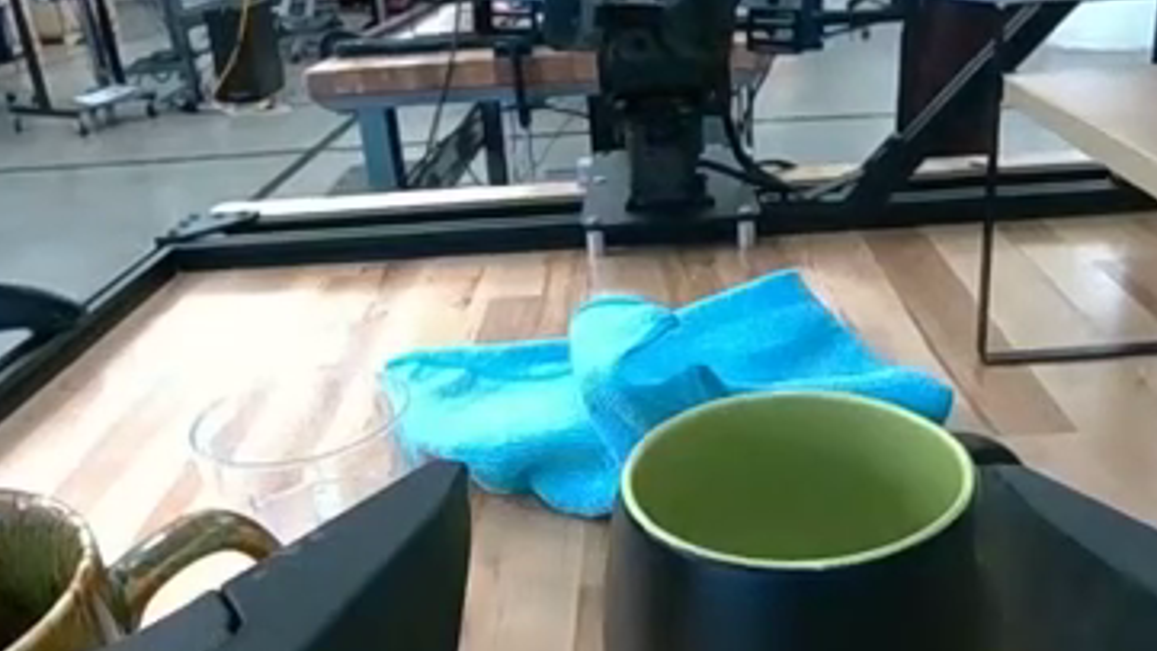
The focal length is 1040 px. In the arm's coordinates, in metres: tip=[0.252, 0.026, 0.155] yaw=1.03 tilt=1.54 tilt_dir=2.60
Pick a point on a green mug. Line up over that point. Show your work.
Green mug: at (802, 617)
Where the gripper would land: below the picture
Gap right in the picture ~ 0.016 m
Gap up in the picture ~ 0.086 m
Picture right, in the arm's axes = (cos(yaw), sin(yaw)) = (cos(1.03), sin(1.03)) = (0.515, 0.857)
Picture up, in the arm's axes = (-sin(yaw), cos(yaw)) = (-0.857, 0.515)
Move = gap right * picture right + gap up * picture up = 0.016 * (0.515, 0.857) + 0.086 * (-0.857, 0.515) = (-0.065, 0.058) m
Target = tip + move = (0.252, 0.026) + (-0.065, 0.058) = (0.187, 0.084) m
Length of the move = sqrt((-0.065)**2 + 0.058**2) = 0.087 m
Already lined up (within 0.02 m)? 0.087 >= 0.02, so no
